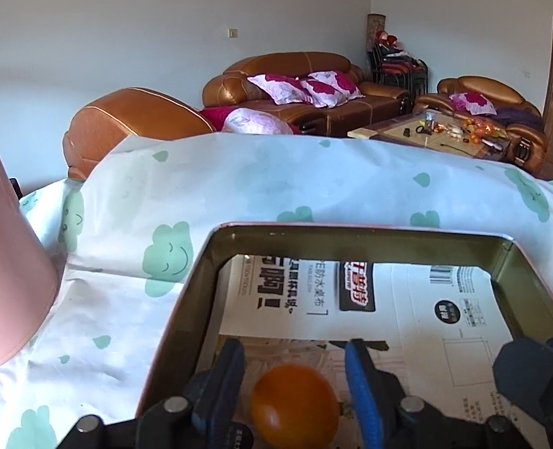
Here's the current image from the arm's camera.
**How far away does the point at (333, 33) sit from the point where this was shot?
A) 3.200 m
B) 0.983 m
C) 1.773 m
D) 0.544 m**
A

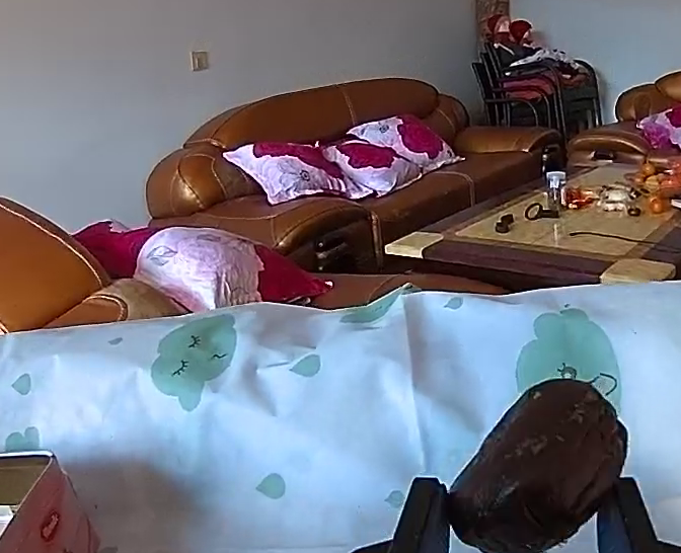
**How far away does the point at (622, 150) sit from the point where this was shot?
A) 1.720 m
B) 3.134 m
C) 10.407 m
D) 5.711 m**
B

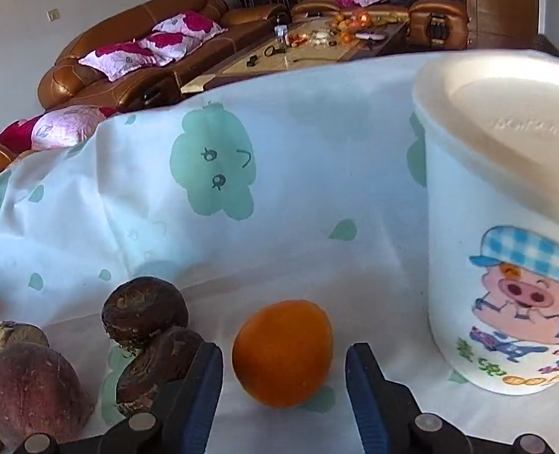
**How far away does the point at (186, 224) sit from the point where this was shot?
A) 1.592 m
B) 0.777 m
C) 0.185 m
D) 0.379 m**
C

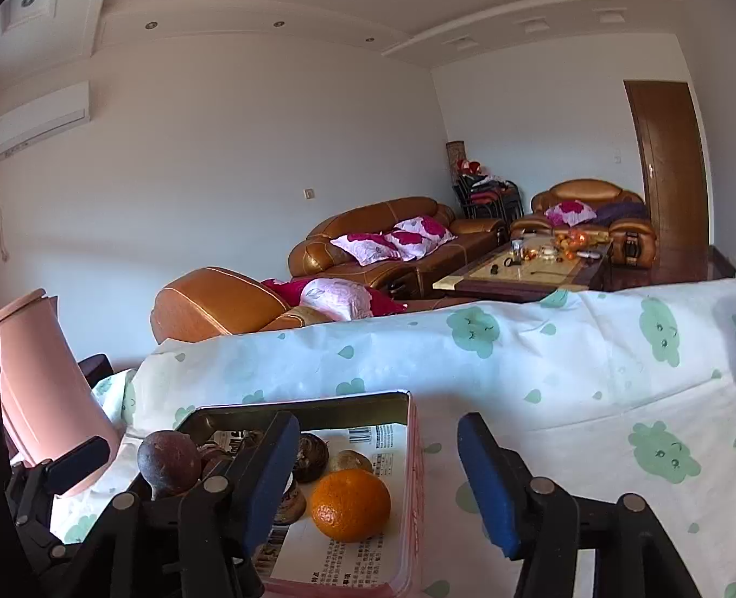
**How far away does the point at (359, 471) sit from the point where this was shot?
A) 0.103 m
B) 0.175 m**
B

